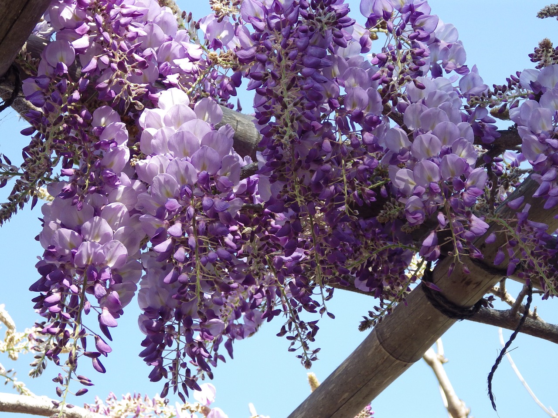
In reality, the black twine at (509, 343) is 0.5 centimeters wide.
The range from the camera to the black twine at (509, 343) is 64.8 centimeters.
